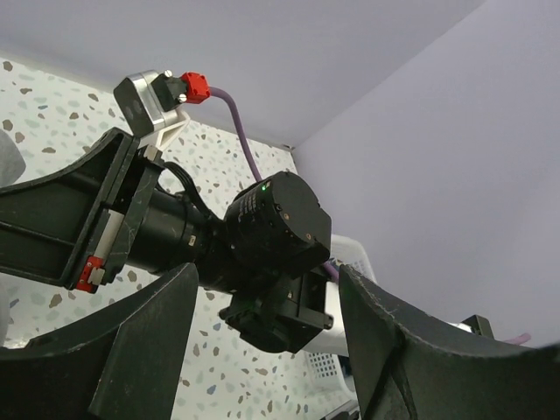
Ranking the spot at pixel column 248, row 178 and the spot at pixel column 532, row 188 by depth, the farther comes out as the spot at pixel column 248, row 178.
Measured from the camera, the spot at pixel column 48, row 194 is 195 millimeters away.
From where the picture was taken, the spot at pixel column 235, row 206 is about 247 millimeters away.
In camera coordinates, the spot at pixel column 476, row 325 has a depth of 369 millimeters.
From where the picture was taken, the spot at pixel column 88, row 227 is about 197 millimeters away.
